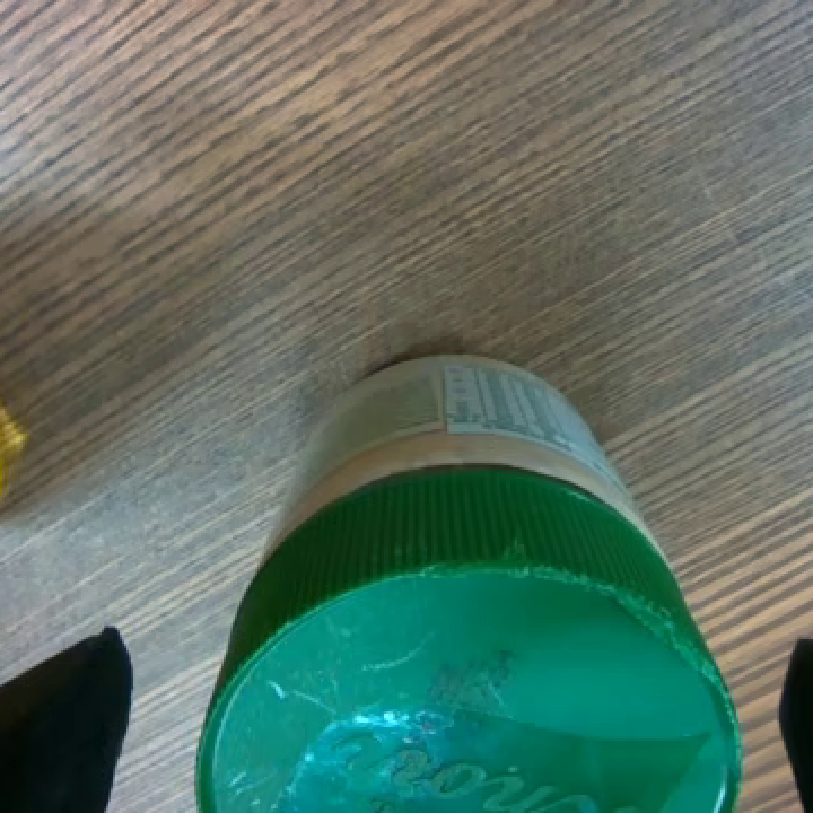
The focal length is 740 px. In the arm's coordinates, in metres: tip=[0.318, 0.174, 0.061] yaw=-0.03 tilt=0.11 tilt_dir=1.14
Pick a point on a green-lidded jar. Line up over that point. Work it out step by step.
Green-lidded jar: pixel (470, 669)
Where the gripper would land: (454, 673)
Error right in the picture ≈ 0.002 m
Error up in the picture ≈ 0.010 m
Picture right, in the arm's axes = (cos(yaw), sin(yaw)) = (cos(-0.03), sin(-0.03)) = (1.000, -0.030)
Picture up, in the arm's axes = (-sin(yaw), cos(yaw)) = (0.030, 1.000)
Move = error right × picture right + error up × picture up = 0.002 × (1.000, -0.030) + 0.010 × (0.030, 1.000) = (0.002, 0.010) m
Target = tip + move = (0.318, 0.174) + (0.002, 0.010) = (0.320, 0.184) m
Distance to move = √(0.002² + 0.010²) = 0.010 m
Lined up already (within 0.02 m)? 0.010 < 0.02, so yes
